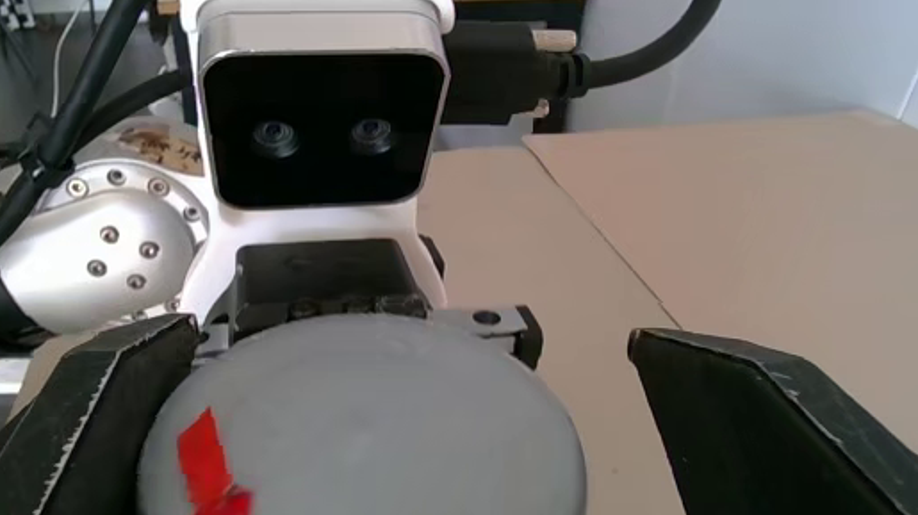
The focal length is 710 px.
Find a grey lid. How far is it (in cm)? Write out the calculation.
Pixel: (368, 469)
Edges: (142, 461), (585, 493)
Size in the image = sqrt((585 - 142)^2 + (493 - 461)^2) = 444 px
Physical size ≈ 4.6 cm
Distance from the camera = focal length * physical size / size in the image = 710 * 4.6 / 444 = 7.4 cm
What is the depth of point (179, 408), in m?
0.078
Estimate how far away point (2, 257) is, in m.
0.209
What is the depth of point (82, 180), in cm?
20.4
